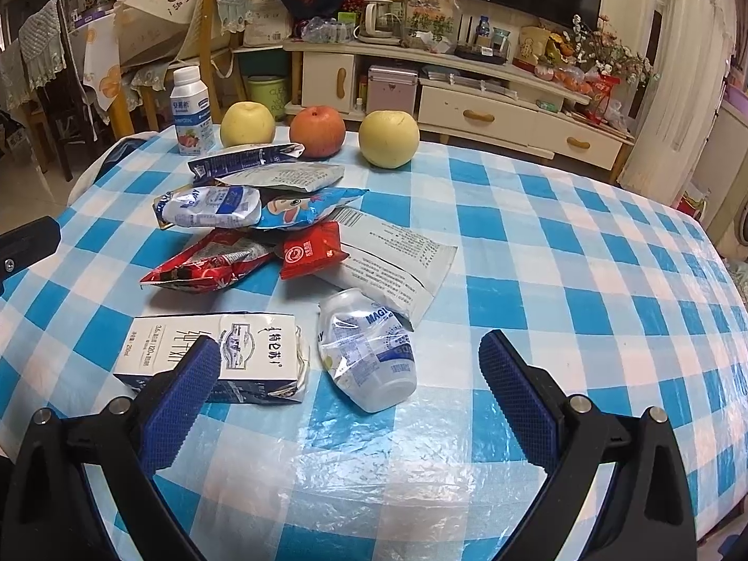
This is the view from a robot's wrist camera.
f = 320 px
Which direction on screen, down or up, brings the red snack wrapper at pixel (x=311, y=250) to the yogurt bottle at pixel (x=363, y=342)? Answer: down
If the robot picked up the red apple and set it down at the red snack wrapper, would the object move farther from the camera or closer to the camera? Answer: closer
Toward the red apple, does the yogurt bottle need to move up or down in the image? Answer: up
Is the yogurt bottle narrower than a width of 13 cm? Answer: yep
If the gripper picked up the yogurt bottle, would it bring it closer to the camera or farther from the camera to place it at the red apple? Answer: farther
